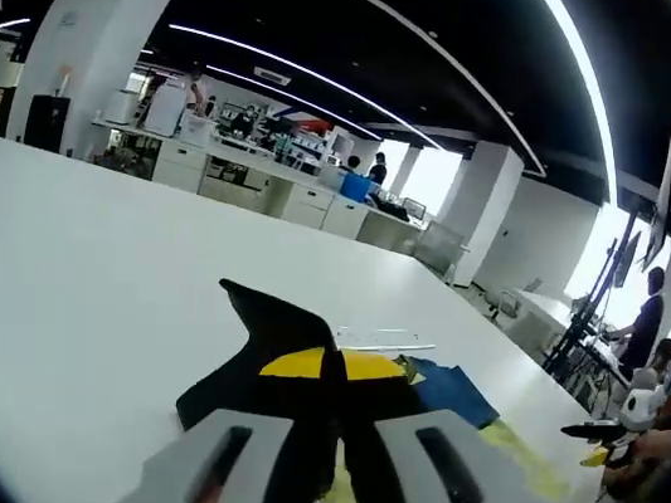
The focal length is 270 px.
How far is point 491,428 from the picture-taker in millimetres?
305

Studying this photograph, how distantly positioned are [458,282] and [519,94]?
9.976 ft

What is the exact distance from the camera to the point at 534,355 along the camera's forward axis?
178.2 cm

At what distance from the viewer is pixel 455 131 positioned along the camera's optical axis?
4.166 meters

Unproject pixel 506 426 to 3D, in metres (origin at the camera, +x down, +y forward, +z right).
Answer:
(0.302, 0.305, 0.291)

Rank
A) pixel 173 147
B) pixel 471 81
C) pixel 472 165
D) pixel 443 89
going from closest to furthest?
pixel 173 147, pixel 471 81, pixel 443 89, pixel 472 165

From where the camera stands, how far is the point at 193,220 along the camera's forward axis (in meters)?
0.591

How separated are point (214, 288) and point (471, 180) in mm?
4514

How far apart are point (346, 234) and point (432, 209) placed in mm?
3382

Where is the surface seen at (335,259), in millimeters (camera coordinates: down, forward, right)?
(24, 774, 0)

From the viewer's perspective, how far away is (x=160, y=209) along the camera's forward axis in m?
0.557

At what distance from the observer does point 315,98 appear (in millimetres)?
5183

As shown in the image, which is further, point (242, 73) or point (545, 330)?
point (242, 73)

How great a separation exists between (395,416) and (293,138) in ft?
18.144

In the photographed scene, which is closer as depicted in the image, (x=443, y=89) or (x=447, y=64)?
(x=447, y=64)

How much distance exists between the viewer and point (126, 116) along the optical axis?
4.382 ft

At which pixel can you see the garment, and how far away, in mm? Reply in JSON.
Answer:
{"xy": [292, 370], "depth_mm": 96}

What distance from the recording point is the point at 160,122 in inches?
57.76
